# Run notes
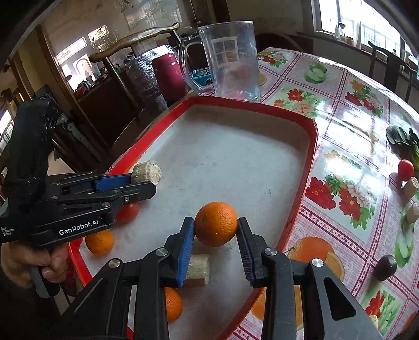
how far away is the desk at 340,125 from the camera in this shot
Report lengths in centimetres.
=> 18.6
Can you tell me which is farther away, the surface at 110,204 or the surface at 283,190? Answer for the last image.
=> surface at 283,190
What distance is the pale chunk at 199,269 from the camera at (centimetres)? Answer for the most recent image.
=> 10.1
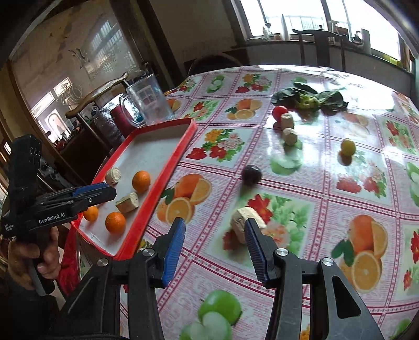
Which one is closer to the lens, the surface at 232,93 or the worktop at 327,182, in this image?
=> worktop at 327,182
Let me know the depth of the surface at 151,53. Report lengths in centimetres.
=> 116.2
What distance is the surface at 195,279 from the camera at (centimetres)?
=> 14.8
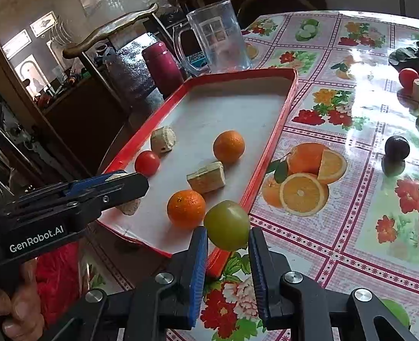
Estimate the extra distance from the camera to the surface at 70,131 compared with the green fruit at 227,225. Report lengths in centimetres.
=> 96.0
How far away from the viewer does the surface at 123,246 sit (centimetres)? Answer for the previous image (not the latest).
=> 16.8
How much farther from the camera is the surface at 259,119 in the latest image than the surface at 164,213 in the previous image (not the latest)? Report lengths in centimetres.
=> 7.6
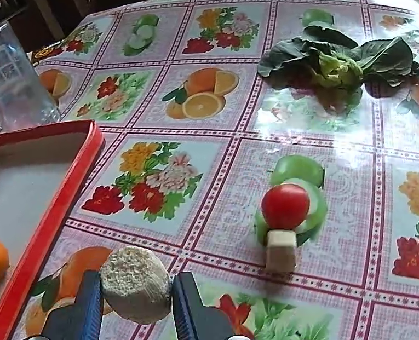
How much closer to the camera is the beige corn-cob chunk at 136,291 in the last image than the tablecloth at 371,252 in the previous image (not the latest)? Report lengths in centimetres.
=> 3.1
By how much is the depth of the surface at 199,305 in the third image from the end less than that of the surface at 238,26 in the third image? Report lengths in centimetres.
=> 21.9
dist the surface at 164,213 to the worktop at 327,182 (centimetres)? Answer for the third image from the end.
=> 22.7
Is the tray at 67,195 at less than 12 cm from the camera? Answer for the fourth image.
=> No.
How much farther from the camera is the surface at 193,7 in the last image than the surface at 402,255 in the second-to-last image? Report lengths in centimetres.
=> 33.3
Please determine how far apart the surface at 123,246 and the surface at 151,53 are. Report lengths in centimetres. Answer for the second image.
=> 177.0
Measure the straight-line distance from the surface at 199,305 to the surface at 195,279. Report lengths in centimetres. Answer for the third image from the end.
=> 3.1
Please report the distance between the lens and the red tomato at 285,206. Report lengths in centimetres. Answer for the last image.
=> 20.0
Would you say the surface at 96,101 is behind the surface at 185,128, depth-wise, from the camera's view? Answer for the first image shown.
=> Yes.
